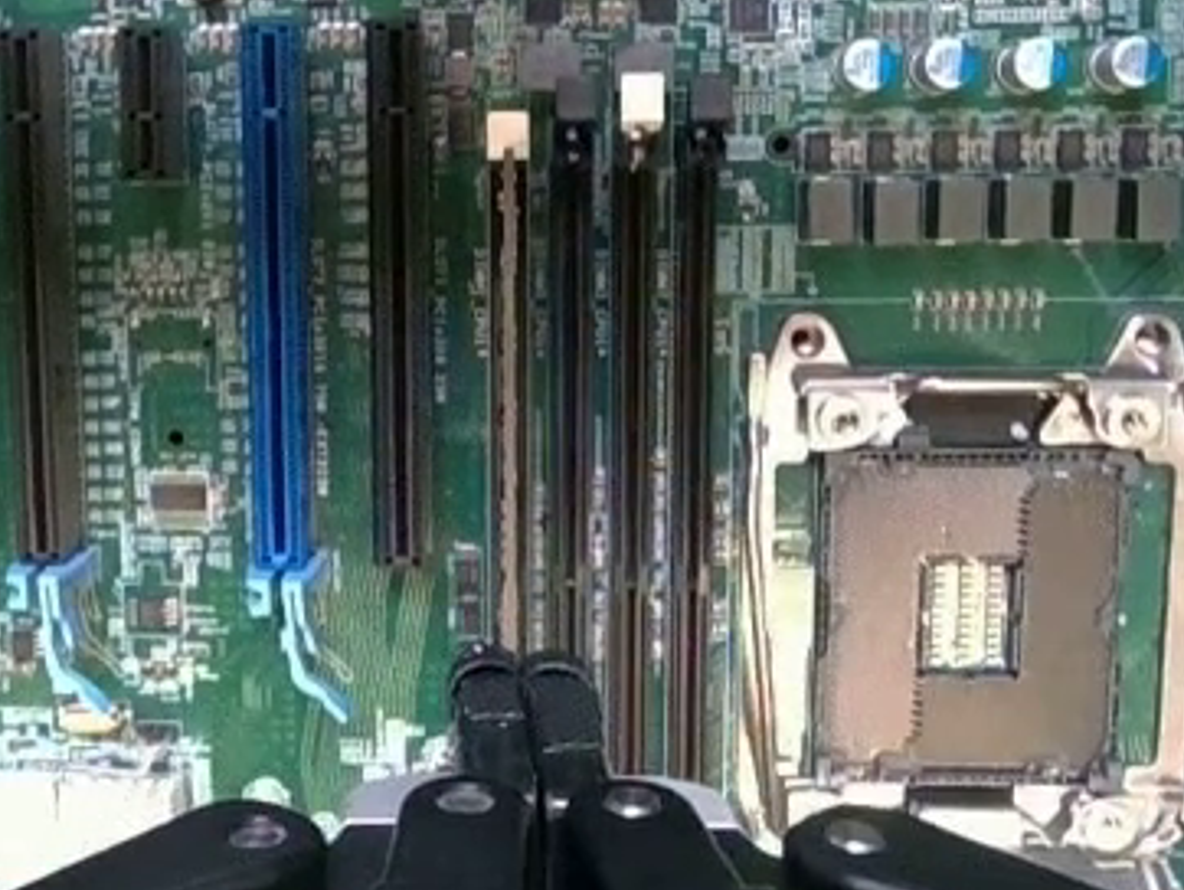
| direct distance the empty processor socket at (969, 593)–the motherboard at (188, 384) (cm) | 14 |
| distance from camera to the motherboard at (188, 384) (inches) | 9 |
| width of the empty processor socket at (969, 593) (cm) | 5 |
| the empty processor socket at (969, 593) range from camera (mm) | 217 |
